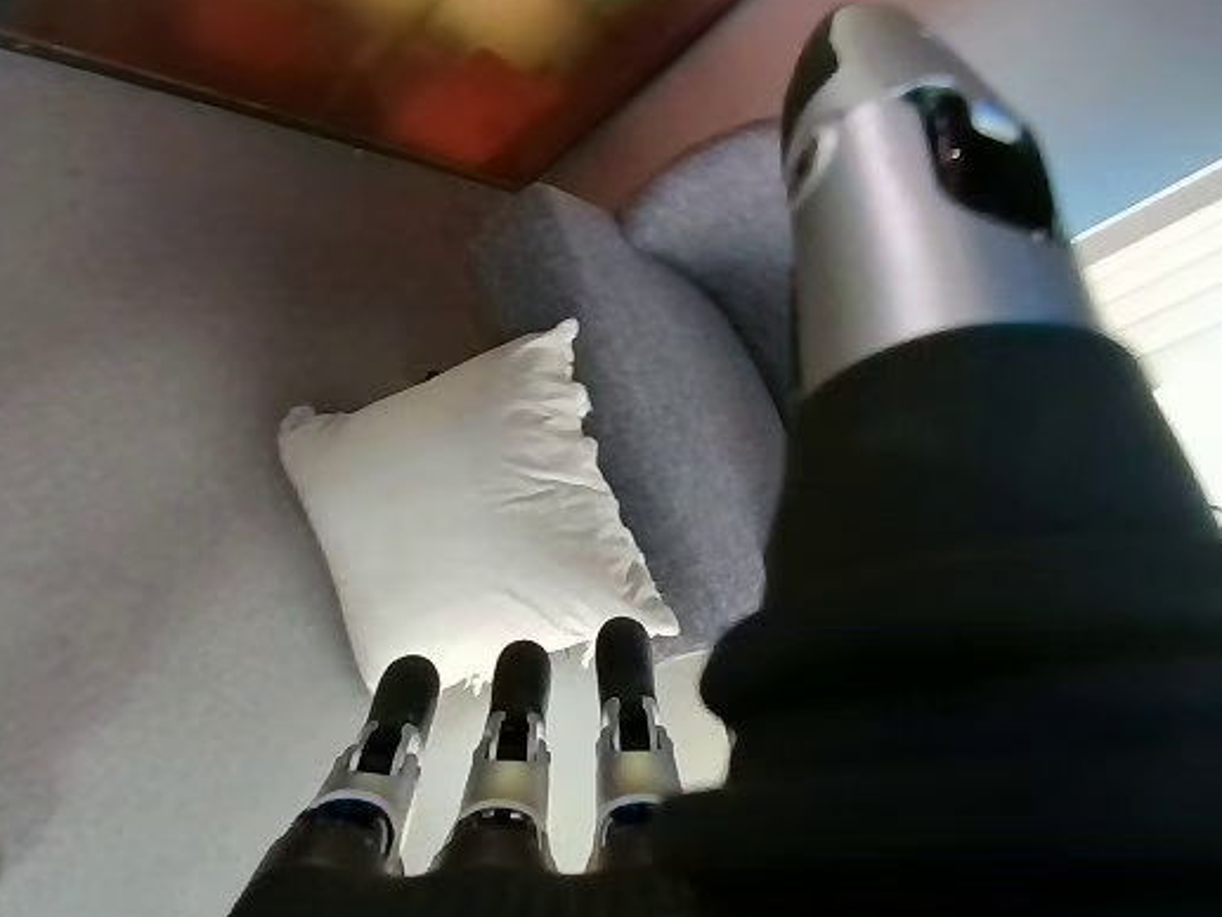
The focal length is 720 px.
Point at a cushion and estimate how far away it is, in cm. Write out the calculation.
Location: (459, 499)
Edges: (332, 572), (603, 481)
Size in pixels = sqrt((603 - 332)**2 + (572 - 481)**2) = 286 px
Actual size ~ 33.5 cm
Depth = focal length * actual size / size in pixels = 720 * 33.5 / 286 = 84.3 cm
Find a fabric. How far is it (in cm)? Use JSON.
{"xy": [684, 421], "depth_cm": 94.3}
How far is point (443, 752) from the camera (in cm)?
94.1
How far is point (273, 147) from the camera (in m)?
1.161
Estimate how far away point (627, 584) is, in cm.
80.6
